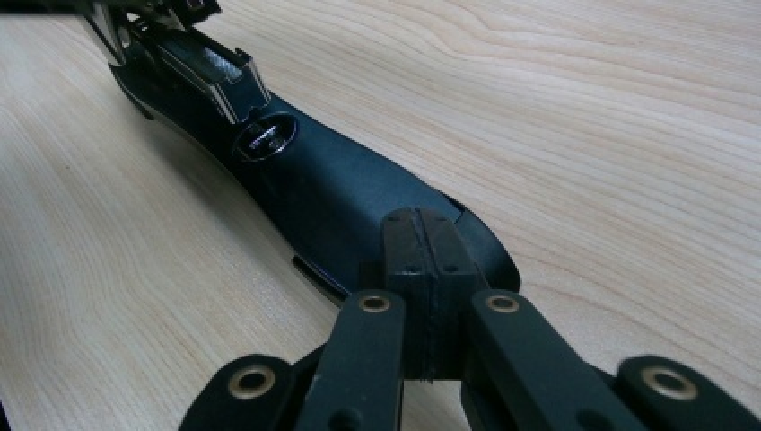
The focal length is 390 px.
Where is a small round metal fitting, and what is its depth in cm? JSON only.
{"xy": [262, 137], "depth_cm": 15.6}
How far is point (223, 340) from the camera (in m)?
0.127
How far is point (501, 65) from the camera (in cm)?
18.3
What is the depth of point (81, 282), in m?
0.150
